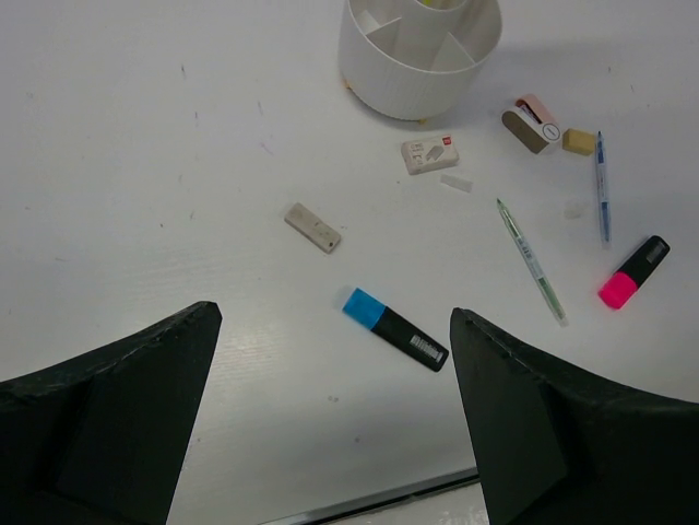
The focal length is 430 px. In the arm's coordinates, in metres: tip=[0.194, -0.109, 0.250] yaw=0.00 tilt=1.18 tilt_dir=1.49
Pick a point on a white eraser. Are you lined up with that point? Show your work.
White eraser: at (433, 153)
Where the gripper would land if it went straight down: (293, 364)
Gap right in the picture ≈ 0.132 m
Gap up in the picture ≈ 0.212 m
Picture right, in the arm's axes = (cos(yaw), sin(yaw)) = (cos(0.00), sin(0.00)) = (1.000, 0.000)
Picture up, in the arm's axes = (-sin(yaw), cos(yaw)) = (0.000, 1.000)
Move = gap right × picture right + gap up × picture up = 0.132 × (1.000, 0.000) + 0.212 × (0.000, 1.000) = (0.132, 0.212) m
New position = tip + move = (0.194, -0.109) + (0.132, 0.212) = (0.326, 0.103) m
Distance to move = √(0.132² + 0.212²) = 0.250 m
Lined up (within 0.02 m)? 0.250 ≥ 0.02, so no
